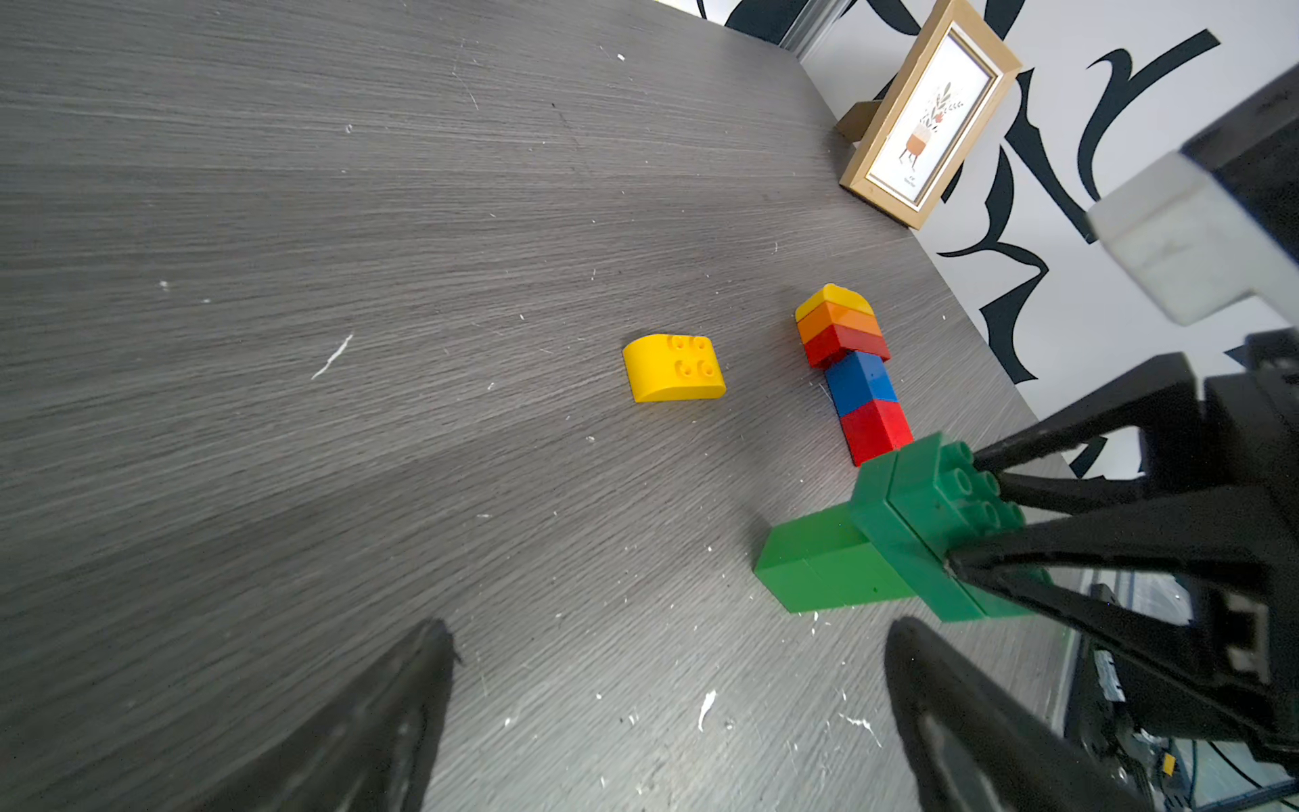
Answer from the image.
Input: Ignore everything else; how wide is the yellow brick at [674, 370]?
Output: About 3.5 centimeters
Input: Distance of the paler green block at [818, 568] from the lens?
Output: About 21.4 centimeters
Input: What distance is the yellow brick at [674, 370] from the camera at?
Output: About 25.2 centimeters
